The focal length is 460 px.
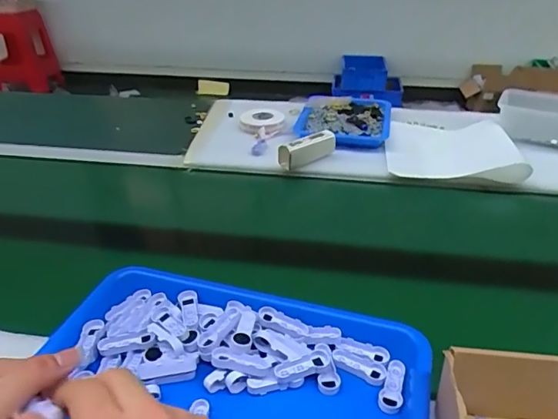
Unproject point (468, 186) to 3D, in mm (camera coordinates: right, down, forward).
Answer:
(300, -36, 730)

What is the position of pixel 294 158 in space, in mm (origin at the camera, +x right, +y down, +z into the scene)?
(25, -83, 748)

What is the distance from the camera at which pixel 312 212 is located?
31.47 inches

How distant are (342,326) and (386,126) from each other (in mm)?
511

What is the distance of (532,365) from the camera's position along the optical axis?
34.7cm

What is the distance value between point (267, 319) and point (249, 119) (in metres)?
0.544

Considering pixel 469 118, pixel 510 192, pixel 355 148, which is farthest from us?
pixel 469 118

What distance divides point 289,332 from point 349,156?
43.4cm

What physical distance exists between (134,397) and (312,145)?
0.565 meters

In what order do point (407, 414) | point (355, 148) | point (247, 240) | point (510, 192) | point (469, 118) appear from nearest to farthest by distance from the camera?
point (407, 414) → point (247, 240) → point (510, 192) → point (355, 148) → point (469, 118)

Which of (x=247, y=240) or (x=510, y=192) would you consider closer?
(x=247, y=240)

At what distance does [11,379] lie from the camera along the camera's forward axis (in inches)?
11.59

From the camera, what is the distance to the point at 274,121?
0.901 m

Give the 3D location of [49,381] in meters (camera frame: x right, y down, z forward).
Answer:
(-0.149, 0.112, 0.299)

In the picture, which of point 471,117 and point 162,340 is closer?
point 162,340

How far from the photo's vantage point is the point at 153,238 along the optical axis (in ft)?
2.104

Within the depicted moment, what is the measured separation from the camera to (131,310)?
466mm

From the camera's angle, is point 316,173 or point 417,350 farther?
point 316,173

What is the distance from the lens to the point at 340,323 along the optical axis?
0.448 metres

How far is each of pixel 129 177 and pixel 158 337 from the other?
0.501 metres

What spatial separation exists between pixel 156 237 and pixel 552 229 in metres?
0.625

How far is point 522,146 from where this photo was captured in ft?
2.839

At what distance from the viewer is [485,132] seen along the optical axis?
2.677 feet
